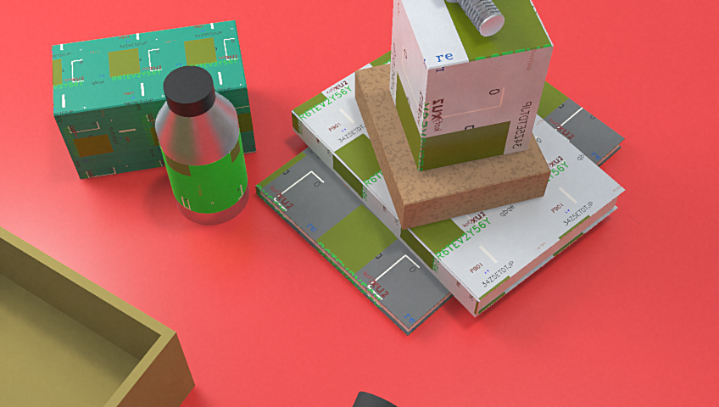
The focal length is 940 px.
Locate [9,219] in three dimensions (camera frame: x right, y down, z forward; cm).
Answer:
(-24.2, 1.1, 65.2)

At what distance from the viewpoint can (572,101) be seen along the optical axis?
2.290 ft

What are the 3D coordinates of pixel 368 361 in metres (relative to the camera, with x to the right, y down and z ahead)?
(0.006, 0.100, 0.594)

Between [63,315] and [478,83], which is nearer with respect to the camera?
[478,83]

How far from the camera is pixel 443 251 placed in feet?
1.967

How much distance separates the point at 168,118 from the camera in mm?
578

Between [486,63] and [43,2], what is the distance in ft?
1.373

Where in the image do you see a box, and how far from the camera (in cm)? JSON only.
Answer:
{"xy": [130, 95], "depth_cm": 61.9}

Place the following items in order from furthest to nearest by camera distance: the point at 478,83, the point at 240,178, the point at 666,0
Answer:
1. the point at 666,0
2. the point at 240,178
3. the point at 478,83

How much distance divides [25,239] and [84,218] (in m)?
0.041

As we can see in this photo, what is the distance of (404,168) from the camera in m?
0.599

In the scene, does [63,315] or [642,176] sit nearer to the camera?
[63,315]

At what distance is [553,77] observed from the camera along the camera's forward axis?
0.726 metres

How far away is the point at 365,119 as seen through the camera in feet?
2.121

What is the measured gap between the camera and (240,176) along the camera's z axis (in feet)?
2.063

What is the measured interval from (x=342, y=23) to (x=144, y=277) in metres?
0.267

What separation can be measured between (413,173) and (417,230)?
0.126ft

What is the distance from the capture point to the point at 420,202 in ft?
1.922
